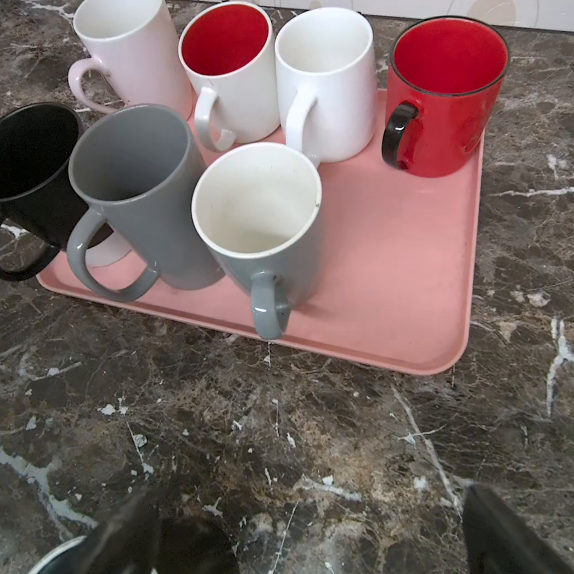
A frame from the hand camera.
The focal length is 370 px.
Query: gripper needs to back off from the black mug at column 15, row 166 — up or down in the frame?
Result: down
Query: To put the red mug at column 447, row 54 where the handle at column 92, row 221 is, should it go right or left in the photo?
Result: left
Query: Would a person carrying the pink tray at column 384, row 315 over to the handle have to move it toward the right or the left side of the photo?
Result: left
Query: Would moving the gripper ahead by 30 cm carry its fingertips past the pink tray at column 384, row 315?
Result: yes
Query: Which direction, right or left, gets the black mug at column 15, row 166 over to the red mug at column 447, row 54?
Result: right
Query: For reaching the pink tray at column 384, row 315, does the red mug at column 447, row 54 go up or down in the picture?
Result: down
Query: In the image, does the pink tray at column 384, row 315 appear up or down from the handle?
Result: down
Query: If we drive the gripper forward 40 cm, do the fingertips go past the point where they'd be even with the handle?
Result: yes
